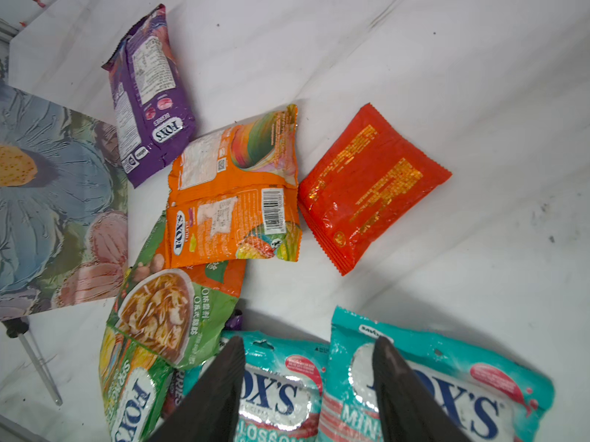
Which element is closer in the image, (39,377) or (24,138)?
(24,138)

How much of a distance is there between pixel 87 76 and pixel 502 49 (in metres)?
0.541

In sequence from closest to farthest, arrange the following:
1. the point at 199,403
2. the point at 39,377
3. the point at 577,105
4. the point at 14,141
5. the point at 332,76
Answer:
the point at 199,403 < the point at 577,105 < the point at 332,76 < the point at 14,141 < the point at 39,377

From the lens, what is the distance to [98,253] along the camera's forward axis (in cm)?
29.9

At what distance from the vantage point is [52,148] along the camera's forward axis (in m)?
0.265

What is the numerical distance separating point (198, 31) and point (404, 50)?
24.1 cm

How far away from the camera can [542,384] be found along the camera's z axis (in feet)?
0.484

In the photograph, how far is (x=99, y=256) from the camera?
11.83 inches

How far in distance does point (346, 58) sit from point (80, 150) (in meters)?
0.304

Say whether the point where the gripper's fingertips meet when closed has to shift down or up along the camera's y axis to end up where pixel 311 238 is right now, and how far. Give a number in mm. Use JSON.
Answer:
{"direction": "up", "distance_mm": 32}

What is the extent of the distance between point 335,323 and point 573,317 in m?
0.144

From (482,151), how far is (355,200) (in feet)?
0.306

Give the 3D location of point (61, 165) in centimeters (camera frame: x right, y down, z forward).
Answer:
(-24.4, -5.5, 26.8)

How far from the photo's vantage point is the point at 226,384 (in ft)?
0.266

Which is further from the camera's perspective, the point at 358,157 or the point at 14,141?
the point at 14,141

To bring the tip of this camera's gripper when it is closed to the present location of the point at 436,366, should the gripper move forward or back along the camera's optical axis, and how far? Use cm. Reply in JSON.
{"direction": "forward", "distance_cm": 6.5}

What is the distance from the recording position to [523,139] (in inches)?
6.10

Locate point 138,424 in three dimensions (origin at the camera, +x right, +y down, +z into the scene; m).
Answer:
(-0.141, 0.172, 0.239)

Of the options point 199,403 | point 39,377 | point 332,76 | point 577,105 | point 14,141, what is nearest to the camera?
point 199,403

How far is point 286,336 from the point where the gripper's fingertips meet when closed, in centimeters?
14.6

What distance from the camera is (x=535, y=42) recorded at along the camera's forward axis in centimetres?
15.2

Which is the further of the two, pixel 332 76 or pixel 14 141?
pixel 14 141

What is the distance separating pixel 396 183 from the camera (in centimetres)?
17.7

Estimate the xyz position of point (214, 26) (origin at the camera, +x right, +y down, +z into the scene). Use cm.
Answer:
(-9.2, -21.1, 28.0)

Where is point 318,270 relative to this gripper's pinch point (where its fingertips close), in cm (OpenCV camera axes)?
(1.8, -0.5, 12.3)

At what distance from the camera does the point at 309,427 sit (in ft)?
0.640

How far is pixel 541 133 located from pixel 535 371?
0.142m
